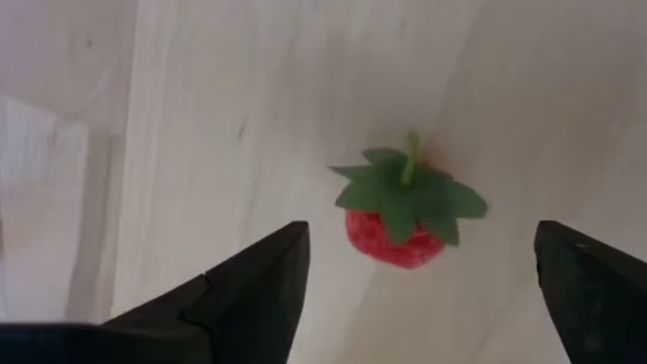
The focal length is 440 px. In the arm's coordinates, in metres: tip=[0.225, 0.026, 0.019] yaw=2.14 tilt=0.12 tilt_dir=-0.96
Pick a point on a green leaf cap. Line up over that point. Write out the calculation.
Green leaf cap: pixel (399, 231)
Spot straight below the gripper: (413, 219)
Gap right in the picture ≈ -0.004 m
Gap up in the picture ≈ -0.003 m
Picture right, in the arm's axes = (cos(yaw), sin(yaw)) = (cos(2.14), sin(2.14)) = (-0.539, 0.842)
Picture up, in the arm's axes = (-sin(yaw), cos(yaw)) = (-0.842, -0.539)
Move = gap right × picture right + gap up × picture up = -0.004 × (-0.539, 0.842) + (-0.003) × (-0.842, -0.539) = (0.005, -0.002) m
Goal = tip + move = (0.225, 0.026) + (0.005, -0.002) = (0.230, 0.024) m
Length of the move = √(0.005² + (-0.002)²) = 0.005 m
Lined up before moving (within 0.02 m)? 0.005 < 0.02, so yes
